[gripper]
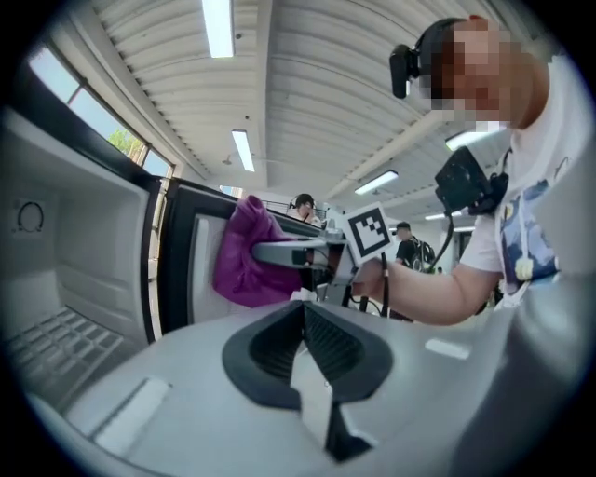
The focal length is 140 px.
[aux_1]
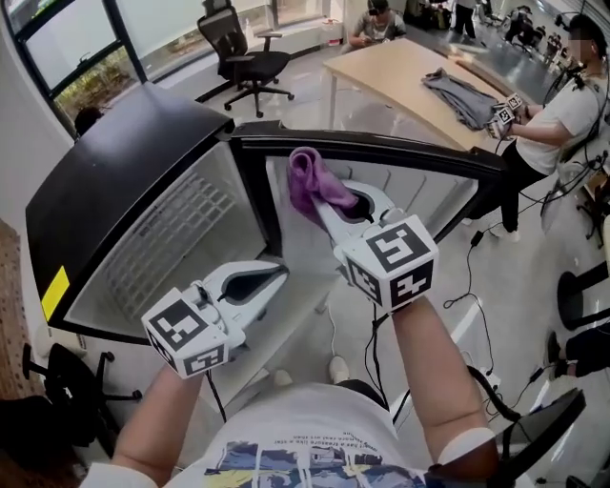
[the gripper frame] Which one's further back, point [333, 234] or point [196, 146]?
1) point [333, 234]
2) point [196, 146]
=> 2)
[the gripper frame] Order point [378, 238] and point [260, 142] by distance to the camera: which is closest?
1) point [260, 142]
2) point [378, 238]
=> 2)
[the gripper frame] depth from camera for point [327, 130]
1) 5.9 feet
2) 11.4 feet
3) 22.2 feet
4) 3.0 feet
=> 1)
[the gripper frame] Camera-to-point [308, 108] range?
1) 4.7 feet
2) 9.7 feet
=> 1)
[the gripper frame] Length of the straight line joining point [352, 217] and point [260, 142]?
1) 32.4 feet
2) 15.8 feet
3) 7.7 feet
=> 3)
